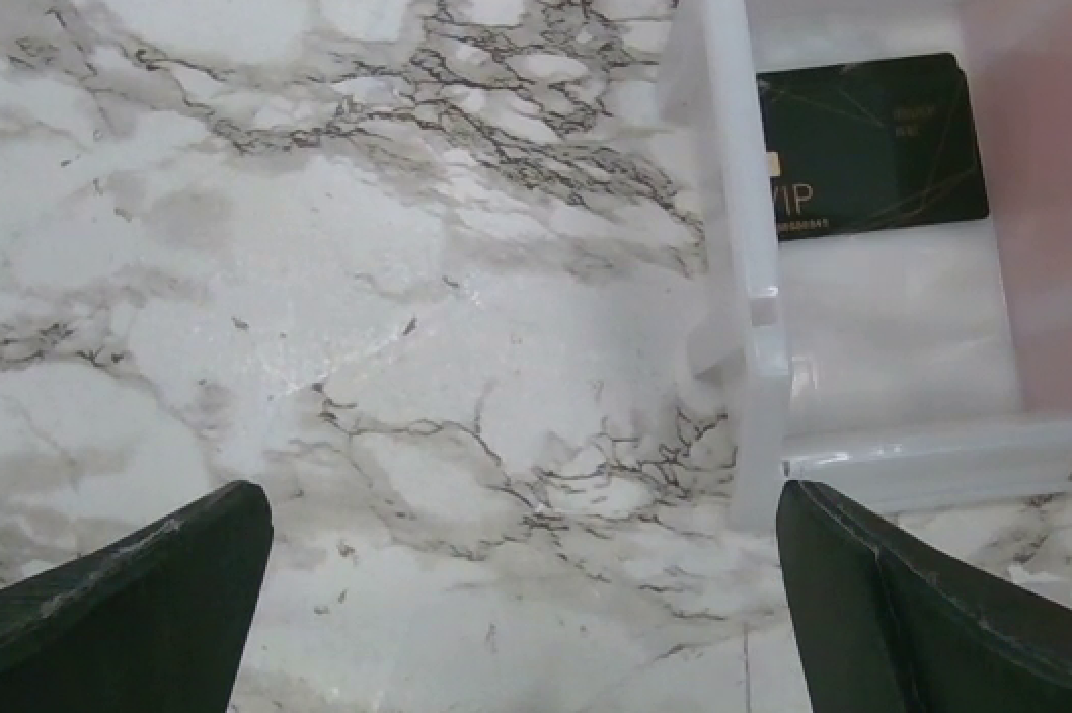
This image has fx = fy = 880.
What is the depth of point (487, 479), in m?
0.285
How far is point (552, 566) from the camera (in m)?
0.283
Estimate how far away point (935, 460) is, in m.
0.248
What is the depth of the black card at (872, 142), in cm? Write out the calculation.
True span ≈ 5.9 cm
Edges: (863, 61), (882, 230)
Span in the image = √((882 - 863)² + (230 - 61)²) = 170 px
Distance = focal length × true span / span in the image = 880 × 5.9 / 170 = 30.5 cm
